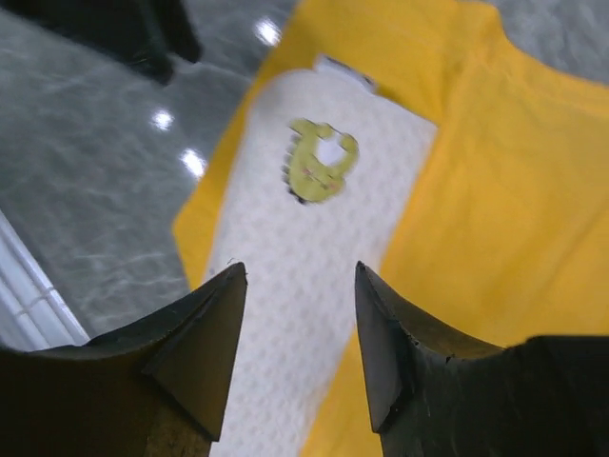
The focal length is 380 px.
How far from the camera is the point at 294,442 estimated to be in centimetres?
30.3

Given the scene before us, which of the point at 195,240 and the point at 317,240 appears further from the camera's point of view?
the point at 195,240

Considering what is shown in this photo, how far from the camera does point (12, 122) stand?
402 millimetres

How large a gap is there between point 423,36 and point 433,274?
0.620 ft

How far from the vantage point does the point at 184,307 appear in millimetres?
98

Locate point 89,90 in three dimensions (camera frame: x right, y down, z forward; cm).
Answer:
(-23.4, -14.3, 38.9)

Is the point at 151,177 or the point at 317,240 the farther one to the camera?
the point at 151,177

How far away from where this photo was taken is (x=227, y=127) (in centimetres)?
37.4

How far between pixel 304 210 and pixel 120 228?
232 millimetres

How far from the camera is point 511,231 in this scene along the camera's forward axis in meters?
0.28

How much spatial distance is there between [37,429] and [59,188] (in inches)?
17.22

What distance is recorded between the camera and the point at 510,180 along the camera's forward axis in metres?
0.28

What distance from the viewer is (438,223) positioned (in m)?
0.28

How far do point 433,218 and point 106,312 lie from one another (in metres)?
0.35

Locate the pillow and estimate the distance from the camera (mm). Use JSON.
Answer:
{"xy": [314, 248], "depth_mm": 280}

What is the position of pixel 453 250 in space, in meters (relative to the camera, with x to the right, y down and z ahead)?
(0.105, 0.018, 0.277)

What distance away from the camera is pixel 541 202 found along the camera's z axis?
28.1 centimetres
